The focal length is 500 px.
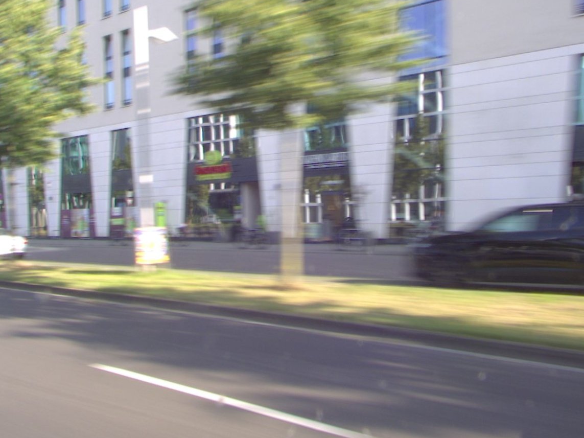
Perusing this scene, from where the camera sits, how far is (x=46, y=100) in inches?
525

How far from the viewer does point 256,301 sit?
8.76 metres

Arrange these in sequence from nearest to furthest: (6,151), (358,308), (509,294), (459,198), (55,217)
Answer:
(358,308) < (509,294) < (6,151) < (459,198) < (55,217)

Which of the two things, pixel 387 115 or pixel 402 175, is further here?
pixel 402 175

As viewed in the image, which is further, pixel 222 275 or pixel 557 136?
pixel 557 136

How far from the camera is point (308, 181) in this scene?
1081 inches

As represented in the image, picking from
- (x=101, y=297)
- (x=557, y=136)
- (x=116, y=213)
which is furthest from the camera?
(x=116, y=213)

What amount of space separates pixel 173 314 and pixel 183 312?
0.26 metres

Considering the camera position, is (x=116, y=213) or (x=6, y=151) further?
(x=116, y=213)

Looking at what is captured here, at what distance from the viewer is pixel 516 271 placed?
907 cm

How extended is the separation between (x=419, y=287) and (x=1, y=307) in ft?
27.0

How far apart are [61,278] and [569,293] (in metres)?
11.3

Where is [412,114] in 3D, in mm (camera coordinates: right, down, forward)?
(6507, -5414, 27022)

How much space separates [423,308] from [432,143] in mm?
14878

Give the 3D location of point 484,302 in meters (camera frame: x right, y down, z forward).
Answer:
(3.10, 1.30, 8.06)

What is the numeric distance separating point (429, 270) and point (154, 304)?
5.40m

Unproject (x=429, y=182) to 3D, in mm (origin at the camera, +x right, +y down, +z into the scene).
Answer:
(6760, -1717, 24679)

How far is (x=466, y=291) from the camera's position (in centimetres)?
929

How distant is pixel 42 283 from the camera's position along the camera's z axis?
1193 cm

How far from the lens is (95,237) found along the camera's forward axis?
33.9 meters

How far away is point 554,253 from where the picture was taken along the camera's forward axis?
28.8 feet

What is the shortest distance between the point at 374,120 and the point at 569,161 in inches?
319

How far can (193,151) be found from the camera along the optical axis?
28920mm
